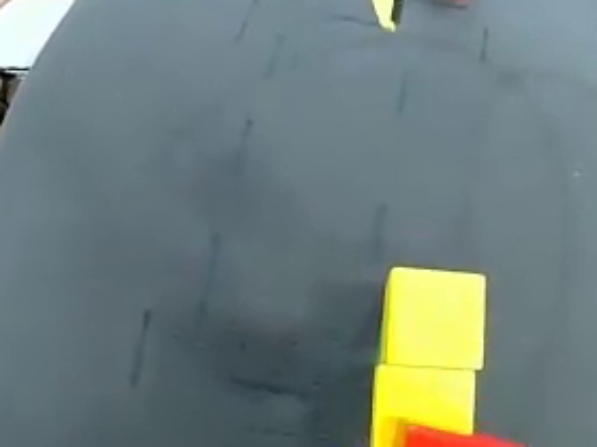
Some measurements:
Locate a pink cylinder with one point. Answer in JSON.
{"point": null}

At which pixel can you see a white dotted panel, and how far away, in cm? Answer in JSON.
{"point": null, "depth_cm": null}

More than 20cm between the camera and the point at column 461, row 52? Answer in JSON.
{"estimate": true}

